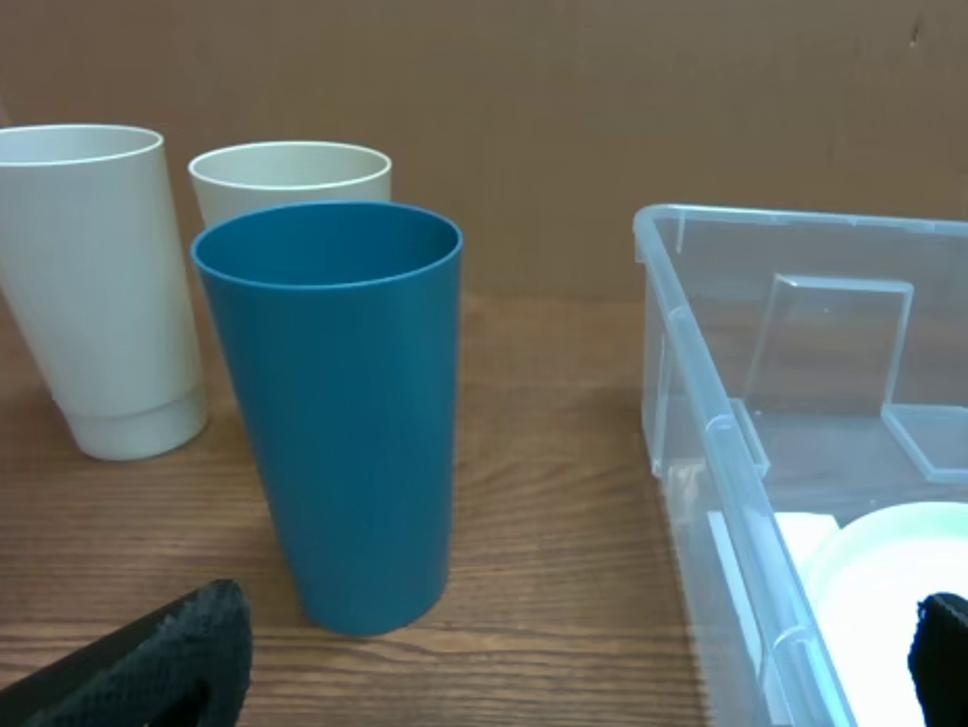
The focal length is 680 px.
Along the direction of approach, how far does the container at pixel [898, 361] lie ahead of the tips?
About 0.346 metres
Relative to my gripper, is the container at pixel [898, 361] on the left or the right?
Right
